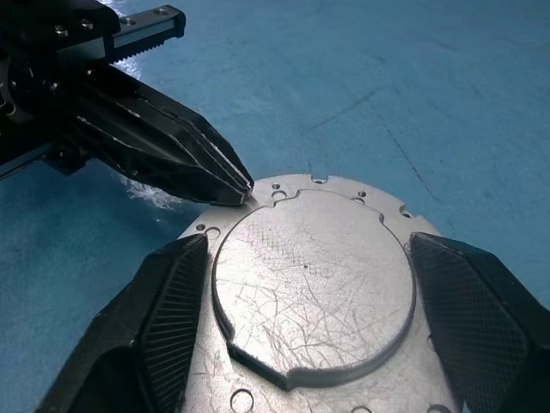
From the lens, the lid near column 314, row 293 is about 9.0 cm away.
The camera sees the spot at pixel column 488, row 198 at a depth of 16.9 cm.
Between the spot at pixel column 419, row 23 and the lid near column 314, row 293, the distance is 29.5 cm.
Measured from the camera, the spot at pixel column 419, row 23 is 29.0 cm away.
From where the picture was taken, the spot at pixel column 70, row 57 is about 10.9 cm away.
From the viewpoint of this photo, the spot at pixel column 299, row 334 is 8.2 cm away.
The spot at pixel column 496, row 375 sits 6.5 cm from the camera.
